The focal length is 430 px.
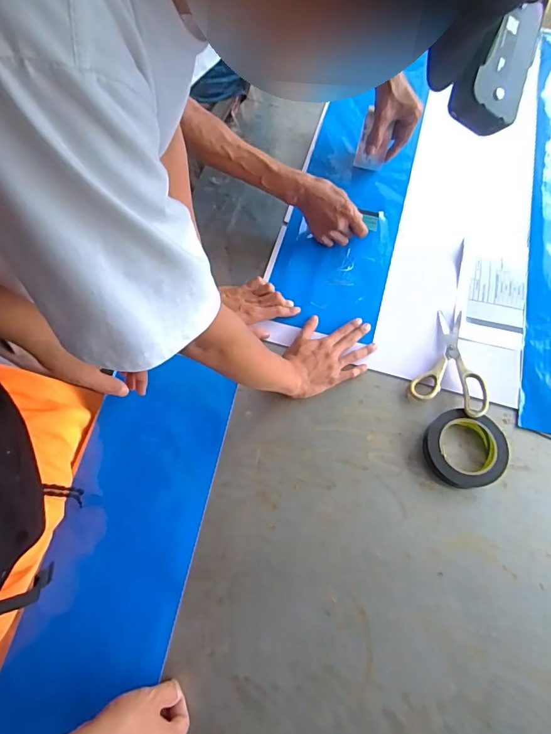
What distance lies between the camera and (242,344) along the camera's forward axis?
1.488 ft

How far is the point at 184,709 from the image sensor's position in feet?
1.676

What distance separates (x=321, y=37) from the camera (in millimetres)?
297

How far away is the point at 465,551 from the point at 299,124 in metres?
0.839

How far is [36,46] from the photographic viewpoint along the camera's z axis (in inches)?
6.81

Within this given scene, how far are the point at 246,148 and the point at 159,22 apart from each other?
43.3 cm

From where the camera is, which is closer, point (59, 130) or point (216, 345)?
point (59, 130)

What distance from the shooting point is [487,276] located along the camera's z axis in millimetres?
759

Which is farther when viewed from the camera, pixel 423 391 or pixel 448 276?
pixel 448 276

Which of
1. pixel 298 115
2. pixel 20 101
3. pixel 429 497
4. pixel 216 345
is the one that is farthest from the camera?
pixel 298 115

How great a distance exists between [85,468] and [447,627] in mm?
546

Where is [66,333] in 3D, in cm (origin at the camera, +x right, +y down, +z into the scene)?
(-16.1, -2.6, 33.4)

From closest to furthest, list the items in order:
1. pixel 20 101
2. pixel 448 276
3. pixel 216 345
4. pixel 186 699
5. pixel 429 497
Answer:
pixel 20 101
pixel 216 345
pixel 186 699
pixel 429 497
pixel 448 276

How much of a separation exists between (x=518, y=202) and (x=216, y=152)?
1.863 feet

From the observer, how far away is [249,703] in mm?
531

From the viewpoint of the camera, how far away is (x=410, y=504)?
615mm

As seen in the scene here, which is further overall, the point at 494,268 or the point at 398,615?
the point at 494,268

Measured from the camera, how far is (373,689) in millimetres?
529

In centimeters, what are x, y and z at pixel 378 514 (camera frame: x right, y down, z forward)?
(14.6, 20.9, 61.3)

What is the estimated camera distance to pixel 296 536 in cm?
60.6

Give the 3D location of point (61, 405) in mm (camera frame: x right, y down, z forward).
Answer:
(-305, 55, 617)

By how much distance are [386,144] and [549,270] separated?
14.37 inches

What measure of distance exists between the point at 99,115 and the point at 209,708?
62.9 centimetres
